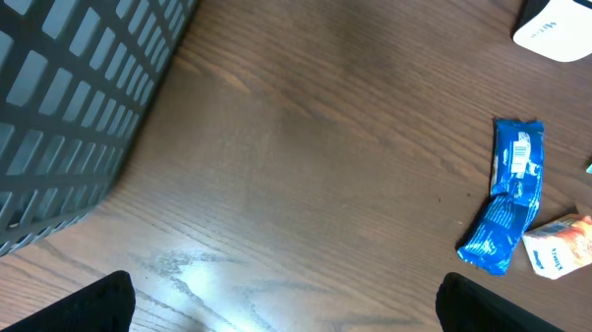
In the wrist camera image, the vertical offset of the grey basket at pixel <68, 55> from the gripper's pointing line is 2.2 inches up.
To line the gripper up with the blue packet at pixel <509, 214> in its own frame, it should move 10.4 inches right and 5.1 inches down.
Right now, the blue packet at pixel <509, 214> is 15.1 inches from the gripper tips.
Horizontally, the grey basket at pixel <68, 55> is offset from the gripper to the left.
